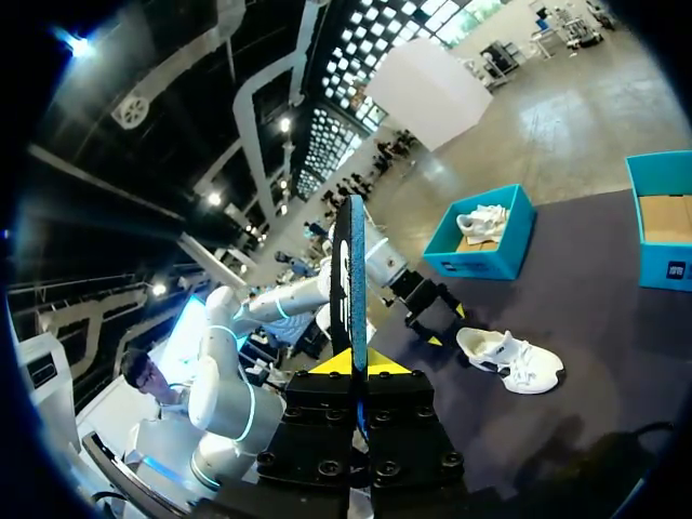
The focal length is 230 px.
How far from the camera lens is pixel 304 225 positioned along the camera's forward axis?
6960 mm

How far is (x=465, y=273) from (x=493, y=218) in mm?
221

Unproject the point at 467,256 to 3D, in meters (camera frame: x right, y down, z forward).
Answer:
(0.333, -0.029, 0.658)

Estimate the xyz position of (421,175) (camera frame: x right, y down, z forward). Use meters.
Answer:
(1.471, -2.218, 5.148)

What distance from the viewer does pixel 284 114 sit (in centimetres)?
579.1

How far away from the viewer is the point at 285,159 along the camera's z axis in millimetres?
7031

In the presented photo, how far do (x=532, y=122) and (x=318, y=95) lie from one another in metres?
6.66

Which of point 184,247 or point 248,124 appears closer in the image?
point 248,124

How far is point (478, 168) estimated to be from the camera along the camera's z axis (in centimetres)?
296.0

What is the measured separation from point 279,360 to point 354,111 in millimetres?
7606

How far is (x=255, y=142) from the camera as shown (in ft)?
18.59

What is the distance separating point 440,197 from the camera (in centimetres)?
349.5

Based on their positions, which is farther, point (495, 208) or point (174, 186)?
point (174, 186)

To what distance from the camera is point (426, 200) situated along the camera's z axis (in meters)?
3.92

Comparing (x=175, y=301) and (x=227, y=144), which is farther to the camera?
(x=175, y=301)

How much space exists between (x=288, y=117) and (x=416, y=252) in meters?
6.33

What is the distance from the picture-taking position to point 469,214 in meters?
0.80

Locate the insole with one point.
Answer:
[357, 271]
